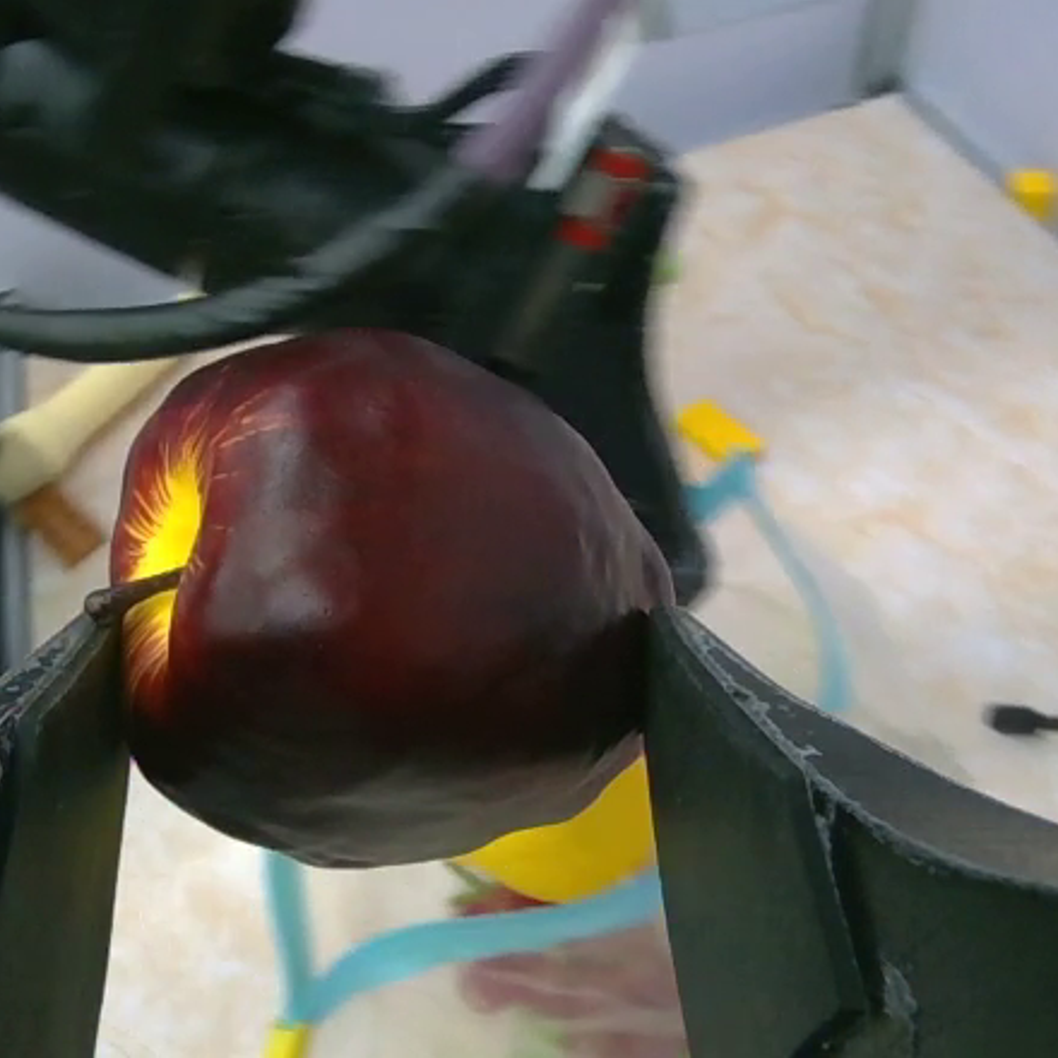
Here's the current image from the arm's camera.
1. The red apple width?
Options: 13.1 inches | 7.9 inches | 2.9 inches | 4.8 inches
2.9 inches
